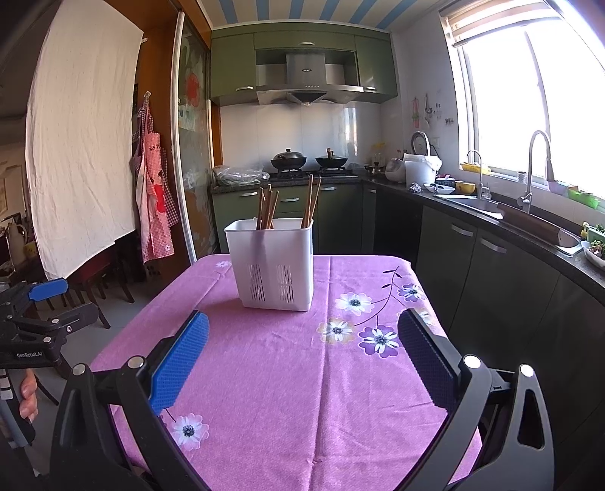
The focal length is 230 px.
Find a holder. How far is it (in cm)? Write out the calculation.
Location: (272, 260)
Edges: (232, 265), (312, 264)
Size in the image = sqrt((312 - 232)**2 + (265 - 264)**2) = 80 px
True size ~ 13.9 cm
Depth = focal length * true size / size in the image = 230 * 13.9 / 80 = 40.0 cm
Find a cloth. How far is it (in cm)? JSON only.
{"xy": [302, 377], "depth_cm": 27.6}
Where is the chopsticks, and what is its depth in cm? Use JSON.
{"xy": [270, 210], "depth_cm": 34.5}
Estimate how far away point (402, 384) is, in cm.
24.5
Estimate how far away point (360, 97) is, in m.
1.92
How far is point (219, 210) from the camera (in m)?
1.86
